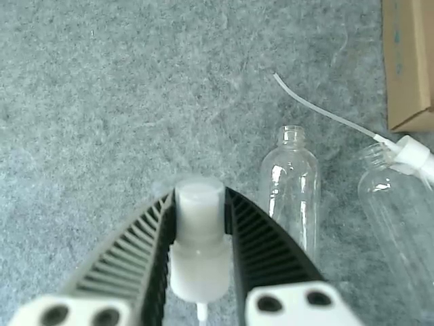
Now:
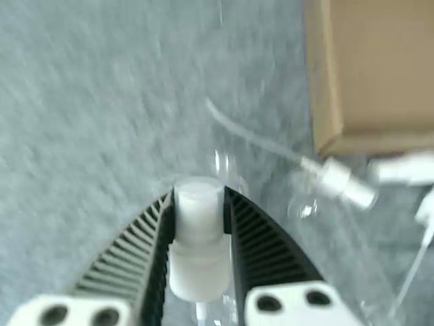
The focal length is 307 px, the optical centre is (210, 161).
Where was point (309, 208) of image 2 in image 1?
[382, 184]
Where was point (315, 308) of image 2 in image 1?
on the gripper
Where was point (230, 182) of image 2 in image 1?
[297, 156]
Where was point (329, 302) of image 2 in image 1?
on the gripper
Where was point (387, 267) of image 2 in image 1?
out of view
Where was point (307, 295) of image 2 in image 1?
on the gripper
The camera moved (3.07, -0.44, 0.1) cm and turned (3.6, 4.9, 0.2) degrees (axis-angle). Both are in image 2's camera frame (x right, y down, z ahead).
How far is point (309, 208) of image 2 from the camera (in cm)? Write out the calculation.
In image 1: (382, 184)
Lens distortion: small
With the camera's turn undone = (382, 184) rotated by (-3.6, -4.9, -0.2) degrees = (350, 202)
Shift in x = 350 - 309 = 41 px
Pixels from centre = 350 - 210 = 140 px
Depth = (focal length * move right - pixels from centre * move ahead) / shift = (307 * 3.07 - 140 * 0.1) / 41 = (942.49 - 14) / 41 = 928.49 / 41 = 22.6 cm
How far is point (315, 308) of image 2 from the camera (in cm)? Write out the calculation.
In image 1: it moves with the camera, so can't triangulate
Estimated depth: about 7.2 cm
